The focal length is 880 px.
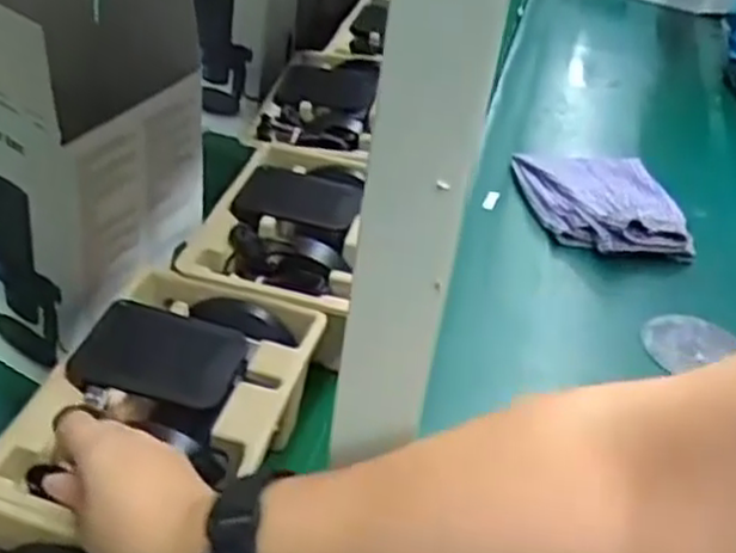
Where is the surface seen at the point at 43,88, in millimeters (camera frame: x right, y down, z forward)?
(-195, -113, 525)

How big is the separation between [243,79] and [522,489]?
2.567 feet

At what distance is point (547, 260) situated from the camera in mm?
895

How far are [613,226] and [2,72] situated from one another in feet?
1.977

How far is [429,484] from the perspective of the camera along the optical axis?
340 mm

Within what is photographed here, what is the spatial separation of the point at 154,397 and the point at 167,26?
0.953 feet

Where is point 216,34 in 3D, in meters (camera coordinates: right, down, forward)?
(-0.169, -0.271, 0.979)

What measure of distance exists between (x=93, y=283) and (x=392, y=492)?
338 mm

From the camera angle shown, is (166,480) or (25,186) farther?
(25,186)

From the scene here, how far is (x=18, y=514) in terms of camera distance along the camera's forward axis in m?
0.461

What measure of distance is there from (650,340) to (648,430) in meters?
0.540

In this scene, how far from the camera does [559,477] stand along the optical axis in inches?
12.08

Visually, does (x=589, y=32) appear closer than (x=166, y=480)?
No

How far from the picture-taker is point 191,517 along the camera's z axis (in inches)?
14.87

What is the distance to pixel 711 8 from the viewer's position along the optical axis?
1595mm

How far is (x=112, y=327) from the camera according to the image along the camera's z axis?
0.583 m

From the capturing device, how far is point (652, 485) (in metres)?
0.285

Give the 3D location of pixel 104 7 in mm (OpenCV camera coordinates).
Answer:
(-200, -204, 663)

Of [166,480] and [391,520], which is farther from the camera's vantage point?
[166,480]

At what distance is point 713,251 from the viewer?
3.066 ft

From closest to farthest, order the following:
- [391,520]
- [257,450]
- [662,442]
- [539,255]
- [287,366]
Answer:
[662,442] < [391,520] < [257,450] < [287,366] < [539,255]

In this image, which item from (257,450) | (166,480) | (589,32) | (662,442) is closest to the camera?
(662,442)

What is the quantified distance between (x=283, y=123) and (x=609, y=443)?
617 millimetres
